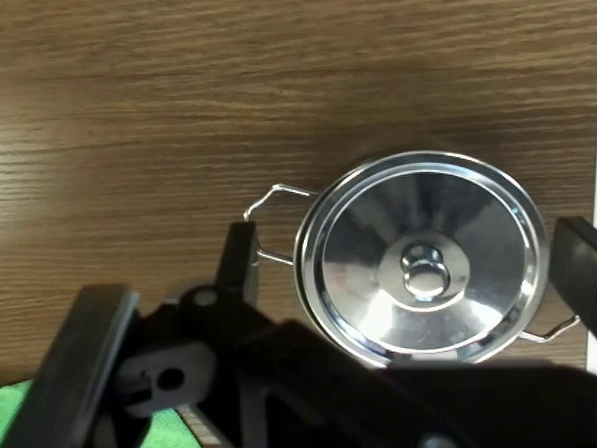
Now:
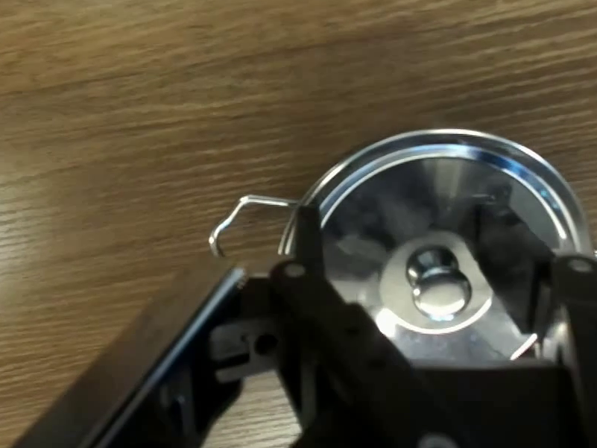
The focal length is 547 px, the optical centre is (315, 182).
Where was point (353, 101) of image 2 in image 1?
[370, 117]
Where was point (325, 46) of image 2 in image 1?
[353, 71]
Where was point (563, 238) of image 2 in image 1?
[527, 248]
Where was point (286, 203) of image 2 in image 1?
[309, 193]
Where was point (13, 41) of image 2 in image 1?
[100, 34]
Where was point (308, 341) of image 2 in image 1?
on the gripper
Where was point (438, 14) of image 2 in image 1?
[448, 57]
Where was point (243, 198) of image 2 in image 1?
[274, 186]
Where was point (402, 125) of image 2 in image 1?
[408, 141]
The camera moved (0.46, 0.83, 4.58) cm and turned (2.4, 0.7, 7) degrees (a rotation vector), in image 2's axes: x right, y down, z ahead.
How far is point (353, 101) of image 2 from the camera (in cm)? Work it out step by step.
Match in image 1: (370, 117)
Lens distortion: small
With the camera's turn undone = (370, 117) rotated by (-2.4, -0.7, -7) degrees = (356, 134)
Shift in y = 134 - 101 = 33 px
Pixels from centre = 134 - 182 = -48 px
Depth = (focal length * move down - pixels from centre * move ahead) / shift = (547 * 0.83 - (-48) * 4.58) / 33 = (454.01 - (-219.84)) / 33 = 673.85 / 33 = 20.4 cm
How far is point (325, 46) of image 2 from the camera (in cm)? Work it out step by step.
Match in image 1: (353, 71)
Lens distortion: small
With the camera's turn undone = (353, 71) rotated by (-2.4, -0.7, -7) degrees = (334, 91)
Shift in y = 91 - 46 = 45 px
Pixels from centre = 91 - 182 = -91 px
Depth = (focal length * move down - pixels from centre * move ahead) / shift = (547 * 0.83 - (-91) * 4.58) / 45 = (454.01 - (-416.78)) / 45 = 870.79 / 45 = 19.4 cm
